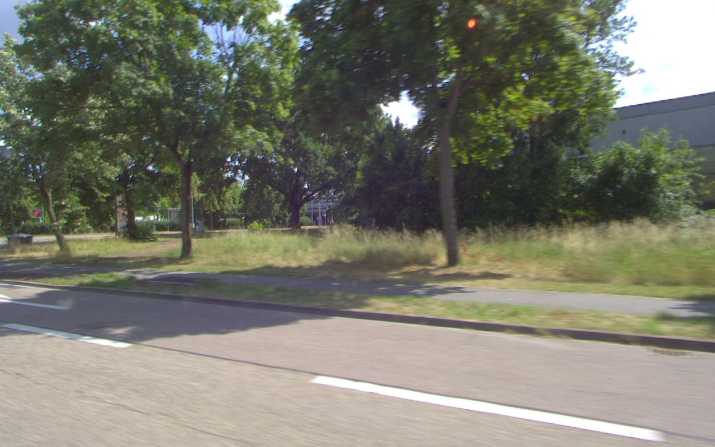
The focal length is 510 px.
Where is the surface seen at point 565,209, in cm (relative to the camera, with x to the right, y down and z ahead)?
(1104, -74, 2802)

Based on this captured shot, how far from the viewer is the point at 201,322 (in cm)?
836

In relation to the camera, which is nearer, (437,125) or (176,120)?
(437,125)

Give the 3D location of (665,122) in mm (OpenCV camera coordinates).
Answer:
(20824, -6560, 36174)

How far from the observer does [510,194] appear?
94.3 ft

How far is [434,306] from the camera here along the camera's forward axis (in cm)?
929

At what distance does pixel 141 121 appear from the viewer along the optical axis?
18.8 m

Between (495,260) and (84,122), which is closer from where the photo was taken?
(495,260)

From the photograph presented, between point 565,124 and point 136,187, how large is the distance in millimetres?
26090

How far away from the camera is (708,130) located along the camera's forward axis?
34.6 meters

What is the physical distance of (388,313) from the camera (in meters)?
8.61

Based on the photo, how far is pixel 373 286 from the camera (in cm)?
1191

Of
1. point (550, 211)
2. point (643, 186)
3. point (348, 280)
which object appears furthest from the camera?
point (550, 211)

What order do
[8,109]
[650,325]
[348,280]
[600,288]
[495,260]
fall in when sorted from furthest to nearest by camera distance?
[8,109], [495,260], [348,280], [600,288], [650,325]

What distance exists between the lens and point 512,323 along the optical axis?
7905mm

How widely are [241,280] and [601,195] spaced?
20.8 metres

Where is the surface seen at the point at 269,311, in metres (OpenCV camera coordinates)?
(-1.66, 1.59, 9.42)

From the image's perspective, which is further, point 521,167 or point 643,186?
point 521,167

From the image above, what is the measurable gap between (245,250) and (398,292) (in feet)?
31.8

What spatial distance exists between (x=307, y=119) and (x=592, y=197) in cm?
2017

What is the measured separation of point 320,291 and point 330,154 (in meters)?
38.9

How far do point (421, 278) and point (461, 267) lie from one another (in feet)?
5.12

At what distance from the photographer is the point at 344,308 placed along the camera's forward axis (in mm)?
9041
